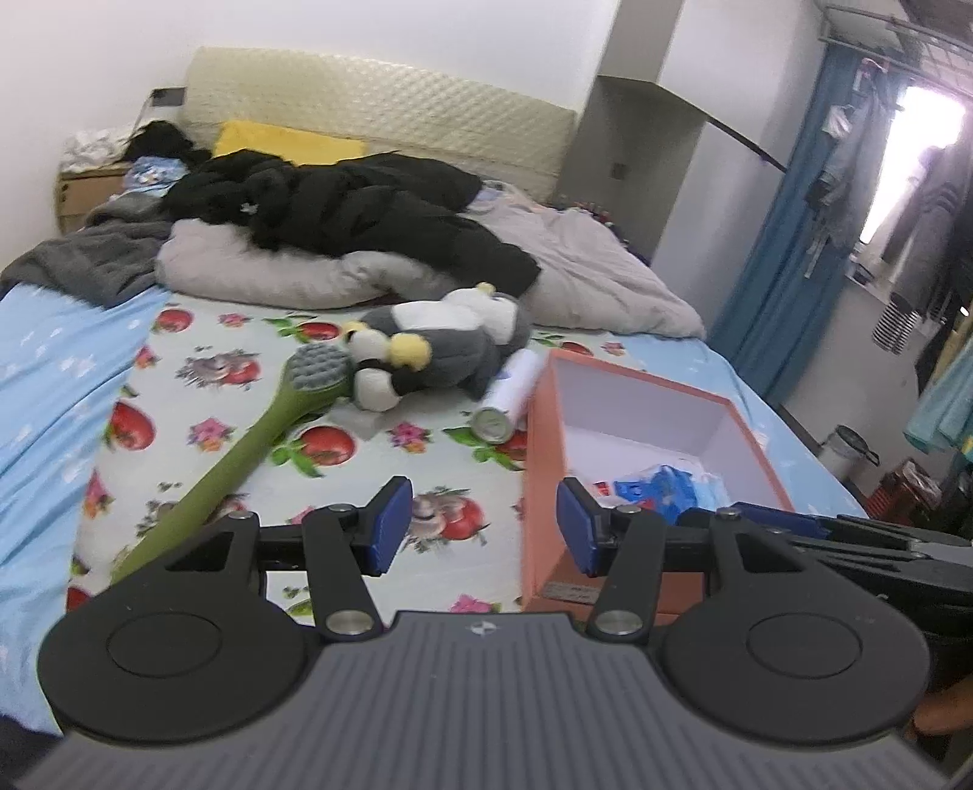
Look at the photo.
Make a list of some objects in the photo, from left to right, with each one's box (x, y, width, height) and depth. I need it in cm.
1. gray blanket: [85, 192, 83, 35], 78.3 cm
2. green massage hammer: [112, 342, 239, 240], 54.3 cm
3. beige blanket: [156, 184, 548, 154], 107.0 cm
4. black jacket: [163, 150, 376, 147], 78.6 cm
5. yellow pillow: [213, 120, 154, 45], 151.7 cm
6. gray plush toy: [344, 283, 188, 128], 60.7 cm
7. white cylindrical canister: [469, 348, 76, 96], 58.4 cm
8. pink storage box: [522, 349, 271, 273], 66.3 cm
9. blue plastic package: [613, 465, 85, 59], 51.9 cm
10. blue curtain: [709, 45, 153, 361], 211.8 cm
11. metal trash can: [817, 425, 63, 57], 167.8 cm

